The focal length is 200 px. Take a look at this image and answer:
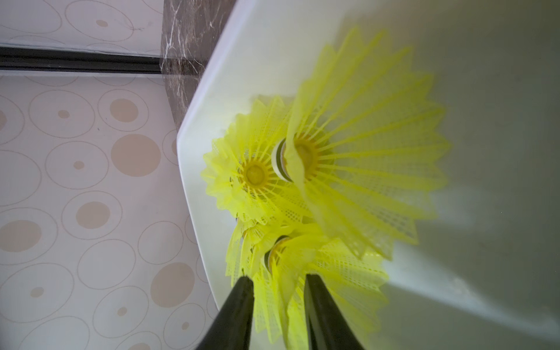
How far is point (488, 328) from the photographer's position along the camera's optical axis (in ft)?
0.244

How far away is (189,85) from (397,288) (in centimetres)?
36.6

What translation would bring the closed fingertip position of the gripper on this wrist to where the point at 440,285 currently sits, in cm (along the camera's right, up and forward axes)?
(6.9, 0.5, -1.0)

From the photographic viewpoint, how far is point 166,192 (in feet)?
1.776

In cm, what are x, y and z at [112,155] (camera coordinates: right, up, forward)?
(-41.4, 4.3, 48.6)

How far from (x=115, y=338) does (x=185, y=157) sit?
553 mm

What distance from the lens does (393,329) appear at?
10.9 centimetres

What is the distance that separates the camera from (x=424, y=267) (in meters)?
0.089

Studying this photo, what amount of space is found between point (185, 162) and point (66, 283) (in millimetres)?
502

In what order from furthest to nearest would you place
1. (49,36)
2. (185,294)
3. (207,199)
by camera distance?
1. (185,294)
2. (49,36)
3. (207,199)

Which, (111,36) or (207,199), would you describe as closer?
(207,199)

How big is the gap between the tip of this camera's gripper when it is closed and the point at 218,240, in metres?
0.131

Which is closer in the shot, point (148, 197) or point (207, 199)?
point (207, 199)

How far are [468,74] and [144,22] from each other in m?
0.567

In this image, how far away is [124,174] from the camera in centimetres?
49.5

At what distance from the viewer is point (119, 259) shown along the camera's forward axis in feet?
1.554

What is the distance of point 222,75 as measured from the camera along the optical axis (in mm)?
68

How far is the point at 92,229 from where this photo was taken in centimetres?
45.3

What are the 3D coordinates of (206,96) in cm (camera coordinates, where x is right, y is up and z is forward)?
(-2.9, 2.9, 7.9)

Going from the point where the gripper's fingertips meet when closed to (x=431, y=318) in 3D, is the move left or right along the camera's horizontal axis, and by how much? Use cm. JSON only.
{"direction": "right", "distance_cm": 7.0}

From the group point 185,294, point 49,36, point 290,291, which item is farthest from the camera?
point 185,294

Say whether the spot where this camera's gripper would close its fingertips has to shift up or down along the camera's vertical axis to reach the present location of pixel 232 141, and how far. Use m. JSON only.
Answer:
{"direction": "up", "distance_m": 0.070}

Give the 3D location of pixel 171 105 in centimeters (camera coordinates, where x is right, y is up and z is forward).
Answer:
(-26.8, 15.8, 48.4)

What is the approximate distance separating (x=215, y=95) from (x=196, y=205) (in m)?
0.147

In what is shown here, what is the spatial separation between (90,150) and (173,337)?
489mm

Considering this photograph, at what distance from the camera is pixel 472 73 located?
63 mm

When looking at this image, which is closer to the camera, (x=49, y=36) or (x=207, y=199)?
(x=207, y=199)
